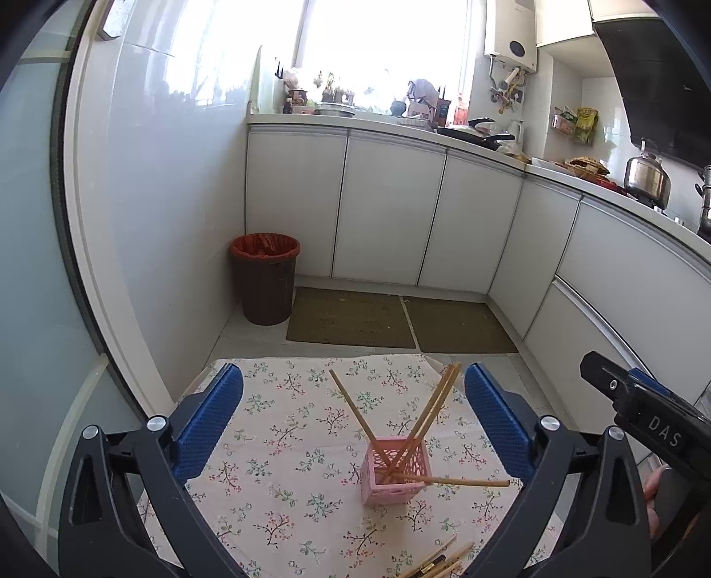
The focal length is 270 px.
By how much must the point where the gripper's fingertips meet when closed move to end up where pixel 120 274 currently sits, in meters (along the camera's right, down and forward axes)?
(-0.312, -0.056, 0.134)

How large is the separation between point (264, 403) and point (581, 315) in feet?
3.147

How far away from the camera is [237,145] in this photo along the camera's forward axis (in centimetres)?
83.4

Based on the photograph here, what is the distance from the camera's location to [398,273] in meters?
1.263

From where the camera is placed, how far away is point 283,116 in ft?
2.838

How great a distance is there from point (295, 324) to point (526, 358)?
0.999 m

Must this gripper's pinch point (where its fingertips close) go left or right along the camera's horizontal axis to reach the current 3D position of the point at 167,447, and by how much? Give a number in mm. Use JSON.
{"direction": "left", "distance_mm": 56}

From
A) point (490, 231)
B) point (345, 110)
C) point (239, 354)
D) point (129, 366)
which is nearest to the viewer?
point (129, 366)

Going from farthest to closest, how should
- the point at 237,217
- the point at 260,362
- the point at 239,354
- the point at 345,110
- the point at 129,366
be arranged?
1. the point at 345,110
2. the point at 237,217
3. the point at 239,354
4. the point at 260,362
5. the point at 129,366

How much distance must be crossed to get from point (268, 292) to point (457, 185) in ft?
2.872

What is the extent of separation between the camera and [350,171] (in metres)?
1.011

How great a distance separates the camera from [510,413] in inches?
2.98

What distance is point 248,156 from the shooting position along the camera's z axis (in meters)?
0.953

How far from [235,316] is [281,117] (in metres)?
0.818

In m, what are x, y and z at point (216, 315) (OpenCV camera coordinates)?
(-0.503, 0.090, 0.898)

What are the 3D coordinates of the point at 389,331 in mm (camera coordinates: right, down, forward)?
(136, 165, 1109)

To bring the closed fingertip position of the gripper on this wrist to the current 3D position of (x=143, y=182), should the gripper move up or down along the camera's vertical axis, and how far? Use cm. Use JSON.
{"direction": "up", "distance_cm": 25.3}

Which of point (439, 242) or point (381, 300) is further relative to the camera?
point (381, 300)

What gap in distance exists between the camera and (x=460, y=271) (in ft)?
4.151

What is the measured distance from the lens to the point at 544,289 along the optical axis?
0.898 meters

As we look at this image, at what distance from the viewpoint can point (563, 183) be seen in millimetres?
760

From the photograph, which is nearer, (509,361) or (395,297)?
(509,361)

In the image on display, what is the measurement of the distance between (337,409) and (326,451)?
8.7 centimetres

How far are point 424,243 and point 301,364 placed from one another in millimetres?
851

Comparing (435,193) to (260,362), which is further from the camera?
(435,193)

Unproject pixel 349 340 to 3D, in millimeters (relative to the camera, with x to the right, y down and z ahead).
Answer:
(-24, 188, 1036)

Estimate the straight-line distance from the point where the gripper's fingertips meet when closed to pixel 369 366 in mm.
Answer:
440
